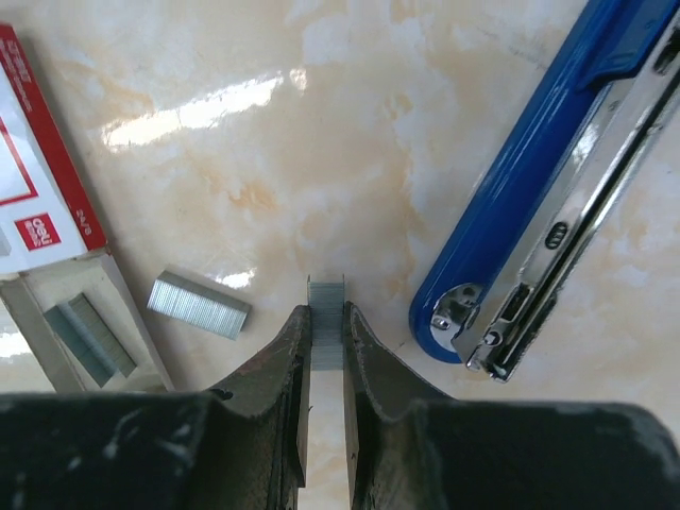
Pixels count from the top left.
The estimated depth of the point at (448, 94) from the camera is 13.6 centimeters.
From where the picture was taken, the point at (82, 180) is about 13.9 centimeters away.
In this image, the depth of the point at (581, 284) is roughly 15.9 centimeters.
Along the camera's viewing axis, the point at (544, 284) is 12.7 centimeters out.
